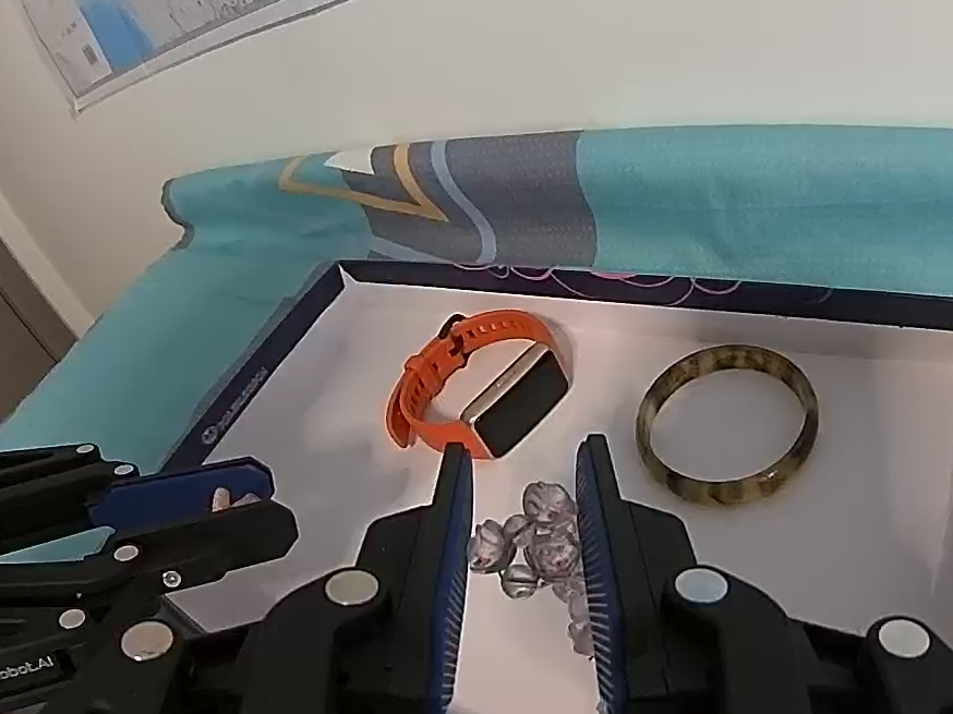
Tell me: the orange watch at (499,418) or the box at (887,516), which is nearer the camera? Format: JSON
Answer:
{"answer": "box"}
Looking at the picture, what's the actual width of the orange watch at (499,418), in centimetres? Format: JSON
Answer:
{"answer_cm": 6.6}
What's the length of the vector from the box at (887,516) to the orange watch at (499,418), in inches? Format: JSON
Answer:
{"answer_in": 5.3}
